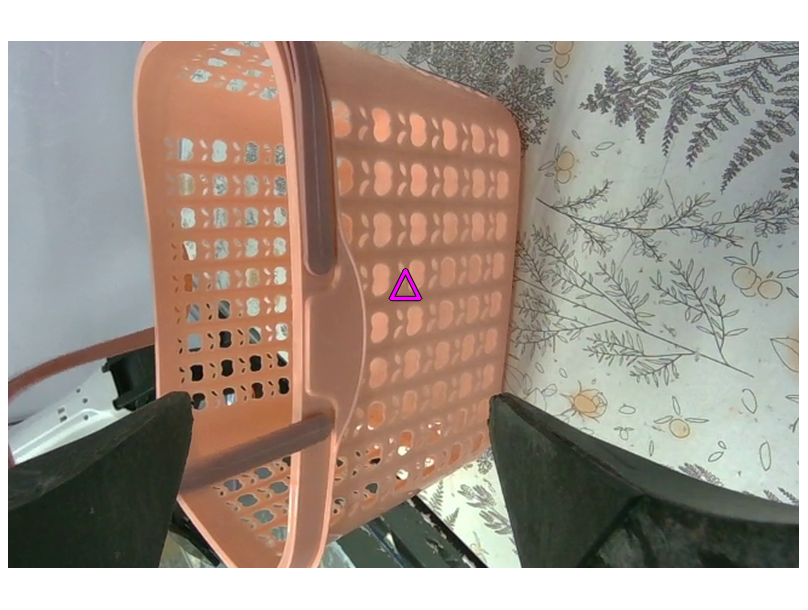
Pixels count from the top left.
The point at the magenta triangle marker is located 107 mm from the end effector's fingertips.
